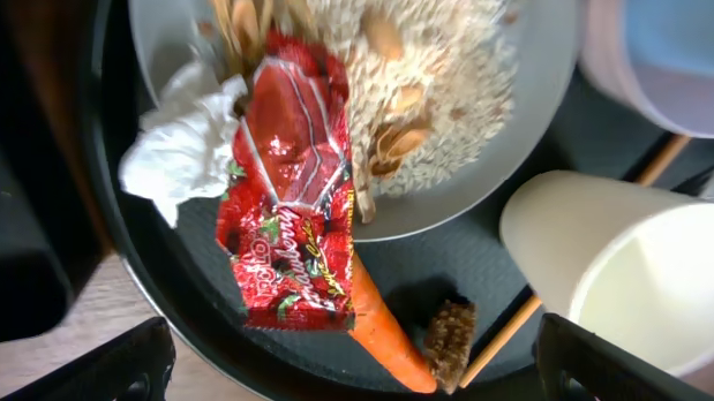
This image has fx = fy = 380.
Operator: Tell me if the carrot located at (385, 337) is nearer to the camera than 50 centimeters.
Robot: yes
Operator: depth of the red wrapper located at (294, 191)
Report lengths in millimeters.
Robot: 144 millimeters
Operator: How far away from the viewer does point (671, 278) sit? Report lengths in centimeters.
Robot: 16.2 centimeters
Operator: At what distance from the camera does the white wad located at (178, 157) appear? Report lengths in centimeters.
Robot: 13.8 centimeters
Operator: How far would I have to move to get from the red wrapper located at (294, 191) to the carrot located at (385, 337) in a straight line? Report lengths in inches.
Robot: 4.2 inches
